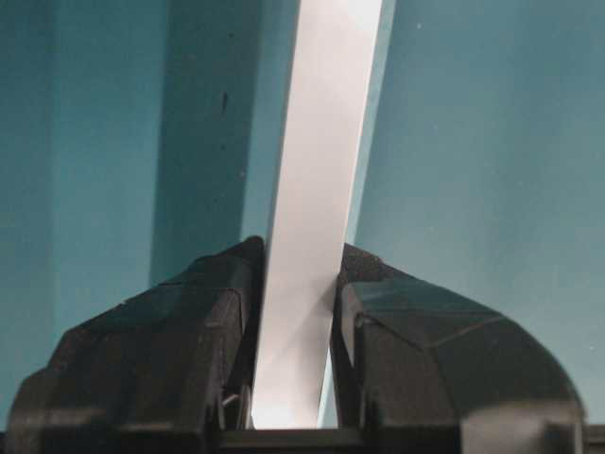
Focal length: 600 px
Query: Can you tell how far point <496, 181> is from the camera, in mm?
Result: ~220 millimetres.
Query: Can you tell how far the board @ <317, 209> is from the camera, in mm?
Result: ~116 millimetres.
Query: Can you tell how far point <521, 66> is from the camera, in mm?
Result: ~209 millimetres.
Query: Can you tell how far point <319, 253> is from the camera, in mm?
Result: ~118 millimetres.
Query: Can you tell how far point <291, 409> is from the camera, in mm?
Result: ~127 millimetres.
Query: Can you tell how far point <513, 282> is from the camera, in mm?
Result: ~228 millimetres.
